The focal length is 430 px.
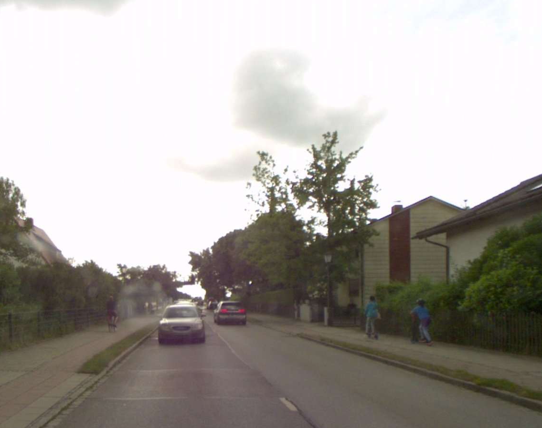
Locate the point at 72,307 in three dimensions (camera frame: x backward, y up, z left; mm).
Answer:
(-18858, -4271, 9465)

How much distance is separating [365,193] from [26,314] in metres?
24.3

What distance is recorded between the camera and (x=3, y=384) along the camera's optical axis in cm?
716

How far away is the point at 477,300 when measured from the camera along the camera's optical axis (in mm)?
12846

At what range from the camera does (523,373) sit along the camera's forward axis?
9314mm

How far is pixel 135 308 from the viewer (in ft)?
130

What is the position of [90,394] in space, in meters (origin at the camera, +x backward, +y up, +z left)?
(-6.94, -3.20, 3.26)

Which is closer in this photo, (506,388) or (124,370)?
(506,388)

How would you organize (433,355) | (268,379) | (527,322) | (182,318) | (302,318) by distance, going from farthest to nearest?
(302,318) → (182,318) → (433,355) → (527,322) → (268,379)

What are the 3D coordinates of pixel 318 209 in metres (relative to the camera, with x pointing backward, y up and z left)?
(-37.08, 0.11, -3.30)

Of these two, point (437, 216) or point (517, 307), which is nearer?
point (517, 307)

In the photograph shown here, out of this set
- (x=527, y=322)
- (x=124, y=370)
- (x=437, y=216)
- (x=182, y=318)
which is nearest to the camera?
(x=124, y=370)

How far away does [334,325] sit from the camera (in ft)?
81.2

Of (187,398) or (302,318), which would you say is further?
(302,318)

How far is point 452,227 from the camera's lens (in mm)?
21050

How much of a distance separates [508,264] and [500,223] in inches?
280

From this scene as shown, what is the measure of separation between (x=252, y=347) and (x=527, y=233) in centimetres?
863

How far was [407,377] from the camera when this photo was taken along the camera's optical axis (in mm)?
9392

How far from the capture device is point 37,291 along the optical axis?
54.1 feet

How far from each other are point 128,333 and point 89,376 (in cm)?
1155

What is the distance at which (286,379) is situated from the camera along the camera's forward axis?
880 cm

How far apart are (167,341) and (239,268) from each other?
41633 mm

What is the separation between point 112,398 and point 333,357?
24.0ft
